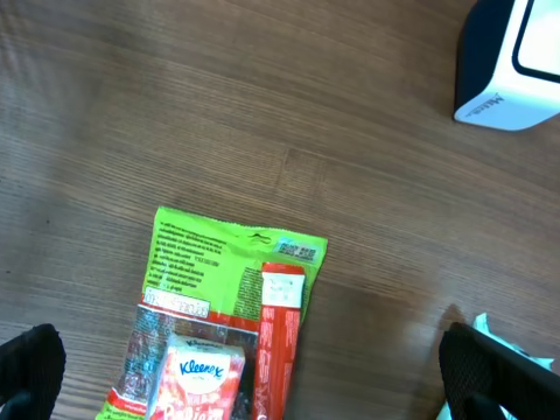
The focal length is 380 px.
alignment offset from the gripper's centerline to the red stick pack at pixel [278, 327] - 1 in to the right, 5 in down
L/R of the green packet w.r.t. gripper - left
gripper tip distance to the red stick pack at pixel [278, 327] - 8 in
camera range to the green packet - 11 in
